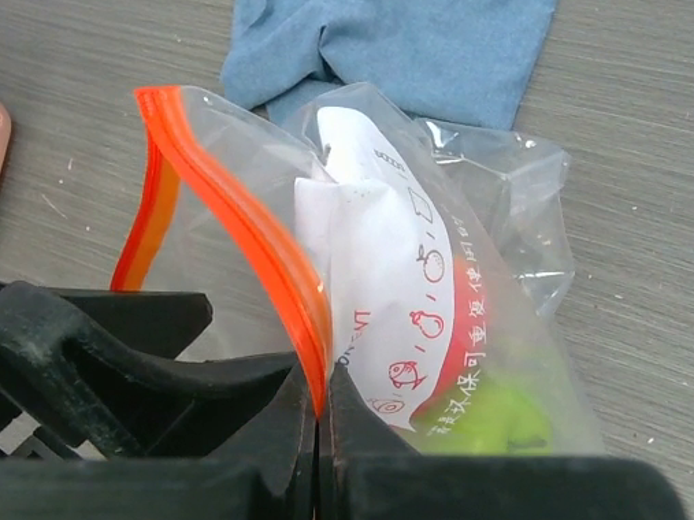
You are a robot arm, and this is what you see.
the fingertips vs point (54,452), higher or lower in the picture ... higher
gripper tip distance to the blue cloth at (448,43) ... 0.339m
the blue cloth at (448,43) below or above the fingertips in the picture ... above
